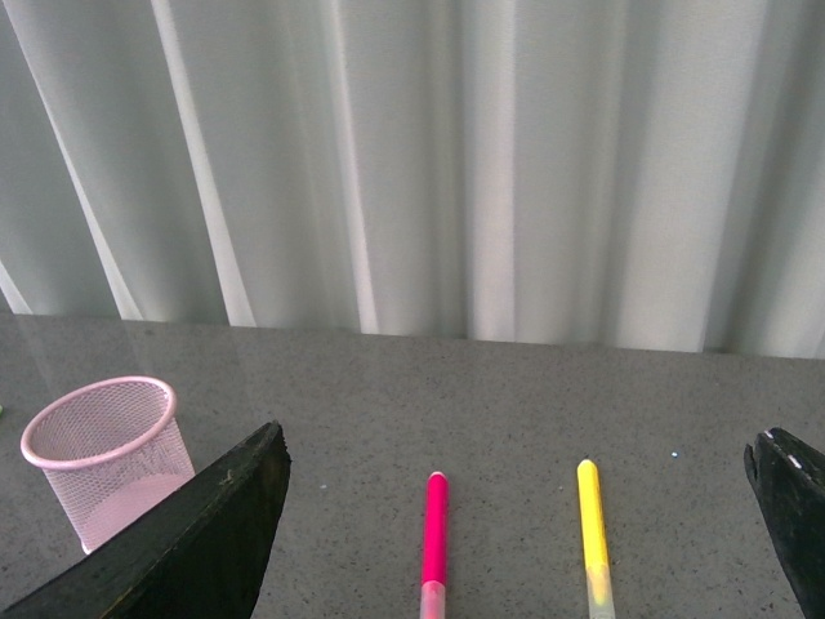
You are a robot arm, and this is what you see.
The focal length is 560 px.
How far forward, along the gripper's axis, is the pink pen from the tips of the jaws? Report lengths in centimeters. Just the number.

18.3

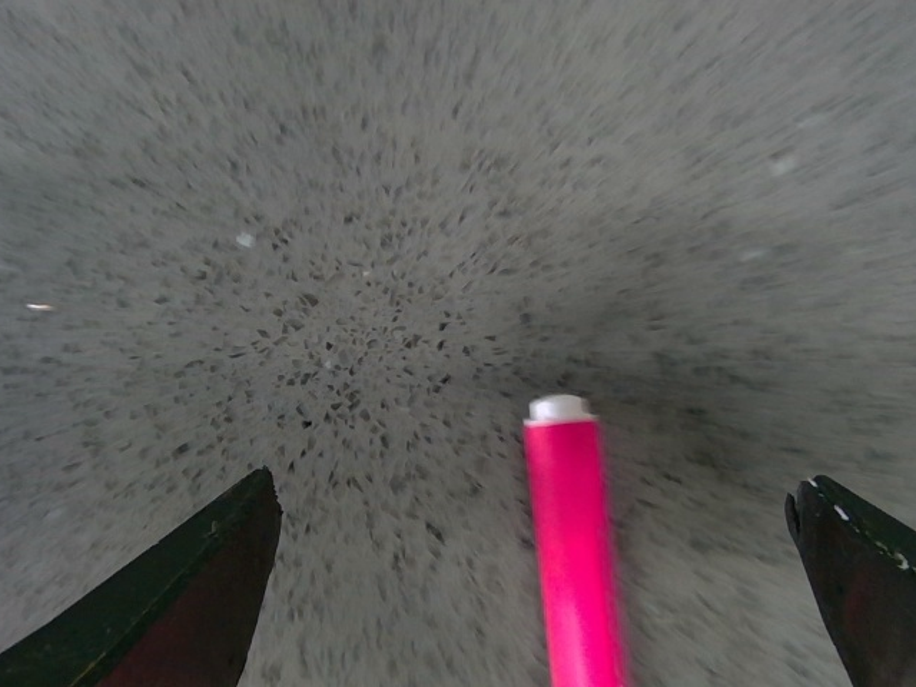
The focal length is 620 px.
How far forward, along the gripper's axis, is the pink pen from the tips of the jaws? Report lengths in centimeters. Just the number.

1.6

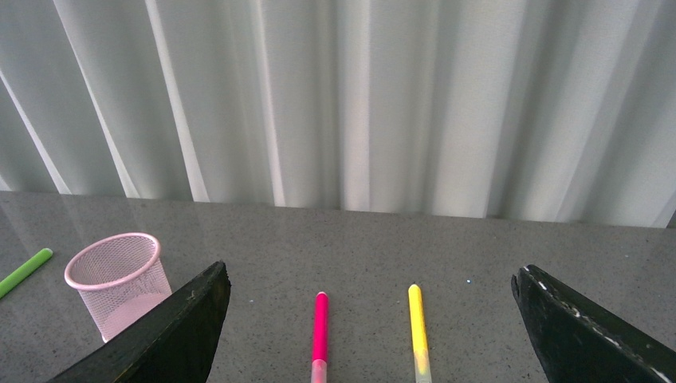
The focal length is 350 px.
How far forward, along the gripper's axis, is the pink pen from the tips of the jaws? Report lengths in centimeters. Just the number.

17.8

